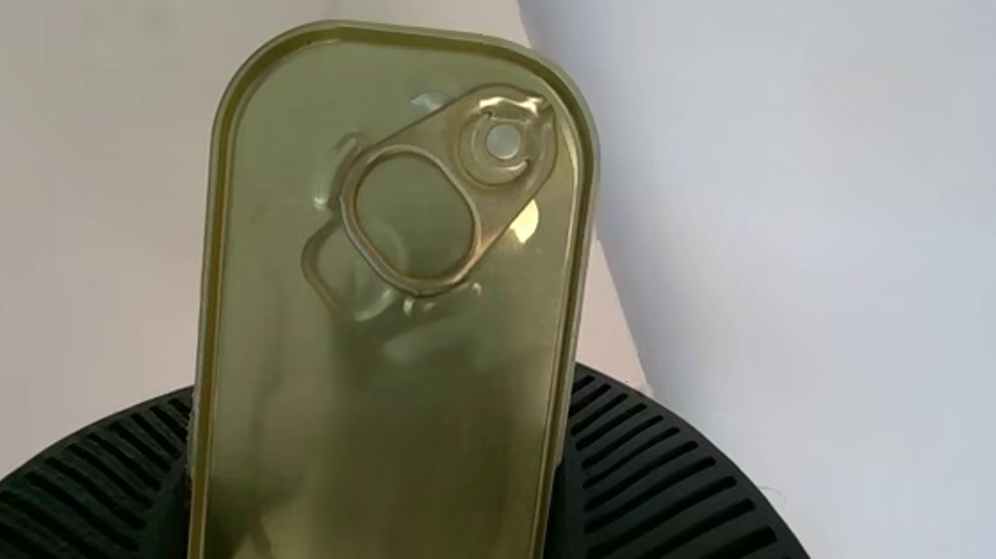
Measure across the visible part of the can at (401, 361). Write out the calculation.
Real span ≈ 5.3 cm
Edges: (199, 337), (569, 381)
Apparent span = √((569 - 199)² + (381 - 337)²) = 373 px
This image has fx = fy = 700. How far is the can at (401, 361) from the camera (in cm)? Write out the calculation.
Depth = focal length · real span / apparent span = 700 · 5.3 / 373 = 9.9 cm
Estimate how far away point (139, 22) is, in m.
0.29
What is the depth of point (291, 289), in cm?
9.7
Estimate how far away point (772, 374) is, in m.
0.69
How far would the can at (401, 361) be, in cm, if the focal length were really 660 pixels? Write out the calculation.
Depth = focal length · real span / apparent span = 660 · 5.3 / 373 = 9.4 cm
